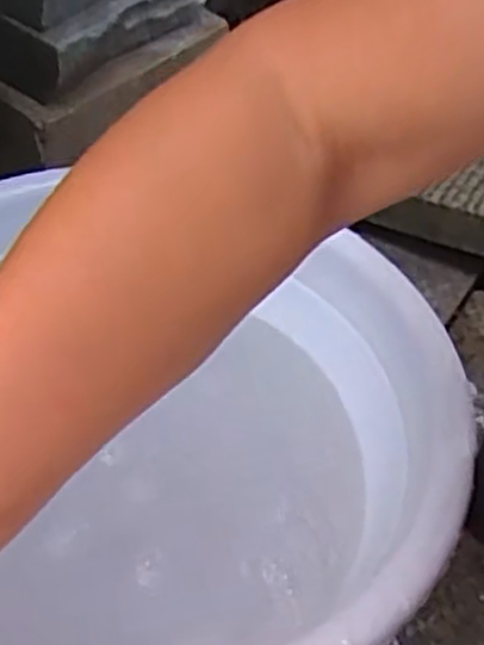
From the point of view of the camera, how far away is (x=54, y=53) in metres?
0.57

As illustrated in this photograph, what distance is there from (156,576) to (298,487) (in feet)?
0.34

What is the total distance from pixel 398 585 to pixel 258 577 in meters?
0.13

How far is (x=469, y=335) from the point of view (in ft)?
2.42

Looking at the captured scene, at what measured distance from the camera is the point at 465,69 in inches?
9.98

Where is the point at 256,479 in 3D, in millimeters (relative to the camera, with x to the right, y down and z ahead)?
(9, 97, 528)

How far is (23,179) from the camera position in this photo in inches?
22.83

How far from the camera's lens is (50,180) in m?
0.59

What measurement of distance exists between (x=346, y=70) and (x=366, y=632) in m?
0.24

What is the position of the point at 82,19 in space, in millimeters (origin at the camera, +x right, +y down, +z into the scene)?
(-111, -211, 592)

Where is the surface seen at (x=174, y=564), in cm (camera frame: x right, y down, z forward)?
(-4.0, 14.2, 49.8)

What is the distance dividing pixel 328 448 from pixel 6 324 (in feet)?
1.10

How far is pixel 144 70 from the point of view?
0.66m

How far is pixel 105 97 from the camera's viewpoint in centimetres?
61.5

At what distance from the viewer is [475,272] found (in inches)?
30.61

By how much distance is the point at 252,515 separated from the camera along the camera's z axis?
0.52 m
